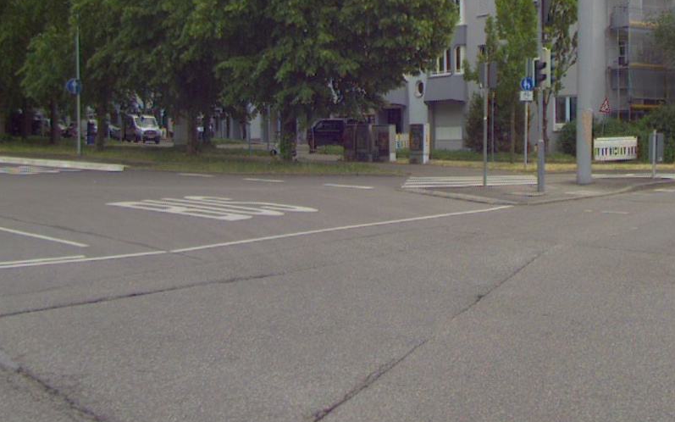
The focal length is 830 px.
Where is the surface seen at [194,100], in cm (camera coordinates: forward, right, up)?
(3274, -565, 422)

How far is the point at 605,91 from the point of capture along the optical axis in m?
42.7

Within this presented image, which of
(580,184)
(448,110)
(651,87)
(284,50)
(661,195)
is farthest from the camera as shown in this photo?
(448,110)

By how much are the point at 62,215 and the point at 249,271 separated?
6297 mm

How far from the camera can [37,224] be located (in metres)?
12.8

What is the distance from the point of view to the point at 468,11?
4607cm

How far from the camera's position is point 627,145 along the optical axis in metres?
37.7

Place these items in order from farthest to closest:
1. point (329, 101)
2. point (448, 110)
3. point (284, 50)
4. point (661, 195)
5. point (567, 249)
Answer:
point (448, 110)
point (329, 101)
point (284, 50)
point (661, 195)
point (567, 249)

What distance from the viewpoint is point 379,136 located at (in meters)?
32.8

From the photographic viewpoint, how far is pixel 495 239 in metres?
11.4

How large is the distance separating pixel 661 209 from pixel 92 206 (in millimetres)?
10169

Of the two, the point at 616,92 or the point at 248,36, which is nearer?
the point at 248,36

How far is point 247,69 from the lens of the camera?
25046 millimetres

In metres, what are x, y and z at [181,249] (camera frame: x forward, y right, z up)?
(10.33, -1.92, -0.44)

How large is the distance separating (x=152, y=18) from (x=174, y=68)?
1.85 meters

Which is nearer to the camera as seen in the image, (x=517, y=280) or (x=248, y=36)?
(x=517, y=280)

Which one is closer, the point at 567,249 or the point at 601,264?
the point at 601,264

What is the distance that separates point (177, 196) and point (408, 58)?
33.6ft

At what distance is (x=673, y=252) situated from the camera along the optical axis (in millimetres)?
10053

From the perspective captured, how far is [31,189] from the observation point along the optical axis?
19.1 m

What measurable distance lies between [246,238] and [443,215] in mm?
4023

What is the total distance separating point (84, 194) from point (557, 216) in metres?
9.79

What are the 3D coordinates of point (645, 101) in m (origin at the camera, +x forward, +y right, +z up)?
(42.17, 15.76, 5.39)
